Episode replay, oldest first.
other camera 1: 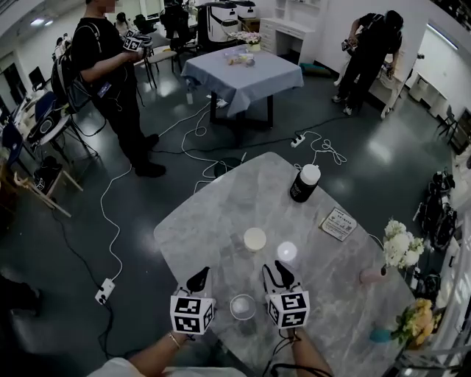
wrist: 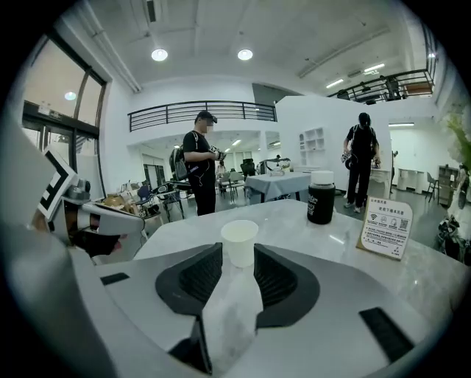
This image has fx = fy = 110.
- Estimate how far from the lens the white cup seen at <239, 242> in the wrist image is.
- Approx. 16.9 centimetres
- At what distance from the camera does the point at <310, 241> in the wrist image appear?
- Approx. 22.9 centimetres
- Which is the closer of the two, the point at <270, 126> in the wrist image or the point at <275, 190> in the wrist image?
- The point at <275, 190> in the wrist image
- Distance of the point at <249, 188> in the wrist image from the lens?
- Approx. 168.2 centimetres
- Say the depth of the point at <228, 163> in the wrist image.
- Approx. 563.9 centimetres
